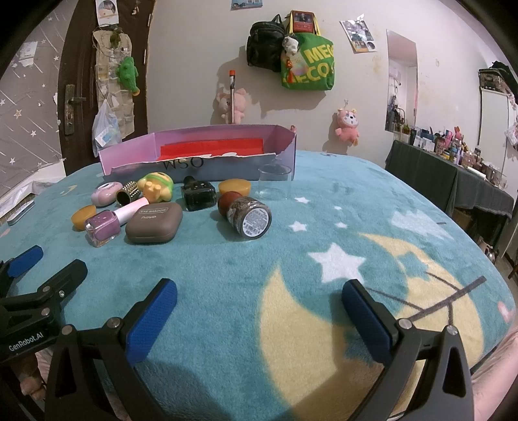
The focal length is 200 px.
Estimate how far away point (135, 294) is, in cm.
10.4
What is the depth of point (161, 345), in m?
0.078
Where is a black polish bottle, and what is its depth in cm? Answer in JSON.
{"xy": [198, 195], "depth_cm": 19.4}
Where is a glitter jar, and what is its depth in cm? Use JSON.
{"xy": [249, 215], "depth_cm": 15.1}
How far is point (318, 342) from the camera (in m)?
0.084
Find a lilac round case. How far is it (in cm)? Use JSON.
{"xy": [105, 193], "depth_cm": 20.4}
